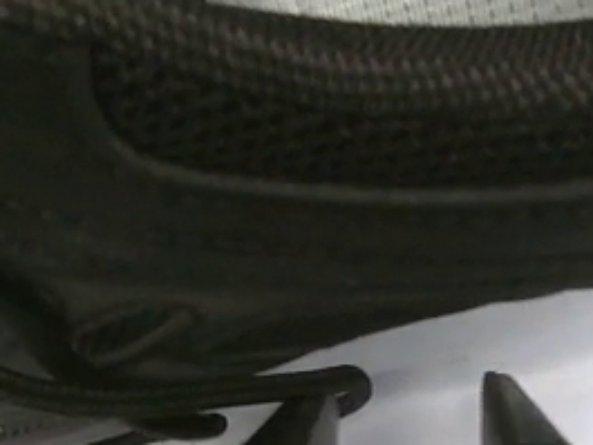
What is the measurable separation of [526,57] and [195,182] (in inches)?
1.13

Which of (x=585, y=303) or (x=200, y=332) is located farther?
(x=585, y=303)

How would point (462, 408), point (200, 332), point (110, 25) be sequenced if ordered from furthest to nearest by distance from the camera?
point (462, 408) → point (200, 332) → point (110, 25)

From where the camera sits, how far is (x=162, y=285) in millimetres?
90

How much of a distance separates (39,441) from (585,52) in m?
0.12

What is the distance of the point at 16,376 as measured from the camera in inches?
4.57

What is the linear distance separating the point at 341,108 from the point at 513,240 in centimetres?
2.2

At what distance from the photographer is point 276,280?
8.8 centimetres

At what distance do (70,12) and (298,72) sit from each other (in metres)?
0.02

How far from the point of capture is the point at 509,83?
0.221 feet

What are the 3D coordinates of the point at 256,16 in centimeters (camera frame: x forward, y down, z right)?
(6.9, -1.6, -0.3)

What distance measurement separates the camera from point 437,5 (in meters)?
0.11

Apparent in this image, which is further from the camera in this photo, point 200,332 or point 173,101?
point 200,332

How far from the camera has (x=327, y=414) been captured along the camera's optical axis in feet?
0.41

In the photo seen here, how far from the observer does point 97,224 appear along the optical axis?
0.264ft

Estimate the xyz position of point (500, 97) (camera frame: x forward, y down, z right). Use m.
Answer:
(0.068, -0.010, 0.016)

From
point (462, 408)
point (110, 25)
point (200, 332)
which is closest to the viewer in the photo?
point (110, 25)

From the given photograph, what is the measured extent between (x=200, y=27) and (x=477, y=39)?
2.1 cm

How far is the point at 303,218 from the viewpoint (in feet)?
0.25

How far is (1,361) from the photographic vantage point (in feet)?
0.37

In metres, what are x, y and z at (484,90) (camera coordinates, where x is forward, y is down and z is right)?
(0.068, -0.010, 0.015)
